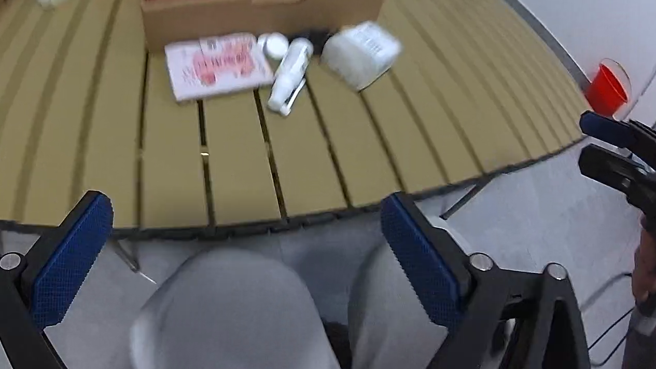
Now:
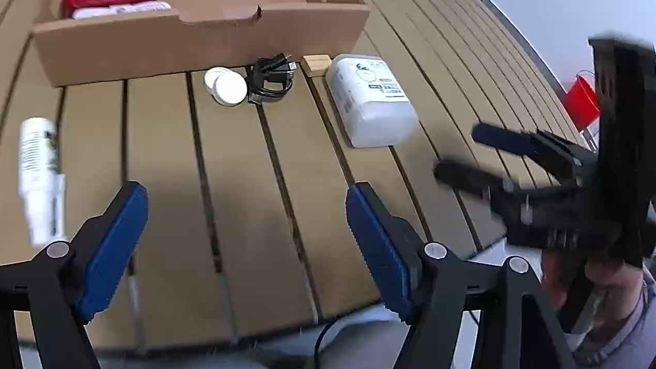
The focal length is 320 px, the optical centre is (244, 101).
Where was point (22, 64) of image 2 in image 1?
[110, 39]
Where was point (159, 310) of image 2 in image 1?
[237, 203]
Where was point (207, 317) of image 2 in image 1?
[274, 208]
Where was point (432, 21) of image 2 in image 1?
[443, 6]
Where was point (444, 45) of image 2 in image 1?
[454, 25]
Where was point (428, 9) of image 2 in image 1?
out of view
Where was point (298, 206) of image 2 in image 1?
[338, 130]
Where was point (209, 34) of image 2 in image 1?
[265, 10]
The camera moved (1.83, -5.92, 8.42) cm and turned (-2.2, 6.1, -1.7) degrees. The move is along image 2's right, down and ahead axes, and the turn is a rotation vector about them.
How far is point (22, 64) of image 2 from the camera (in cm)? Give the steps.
Match in image 1: (110, 39)
Lens distortion: too large to triangulate
Depth by eye ≈ 26.2 cm
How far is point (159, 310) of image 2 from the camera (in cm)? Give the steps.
Match in image 1: (237, 203)
Lens distortion: too large to triangulate
Depth by eye ≈ 16.4 cm
